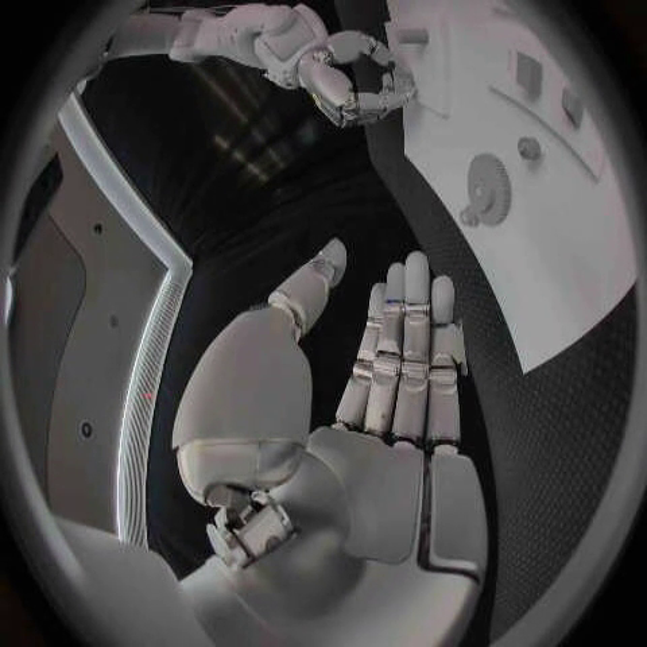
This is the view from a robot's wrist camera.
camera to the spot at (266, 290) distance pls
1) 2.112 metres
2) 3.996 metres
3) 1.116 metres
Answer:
3
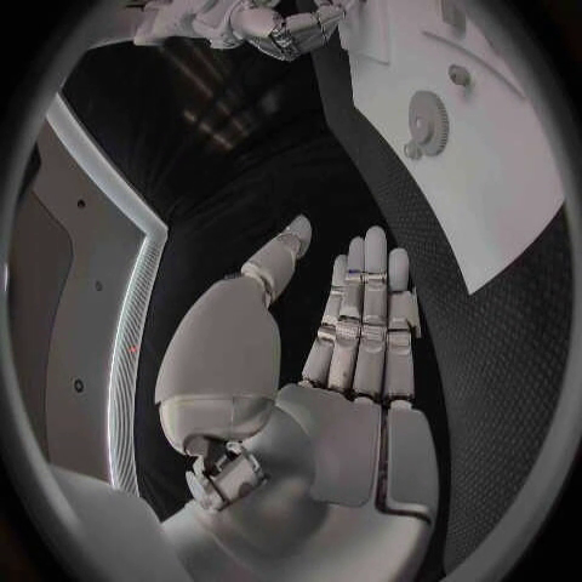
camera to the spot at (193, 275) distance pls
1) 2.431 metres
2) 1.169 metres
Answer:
2
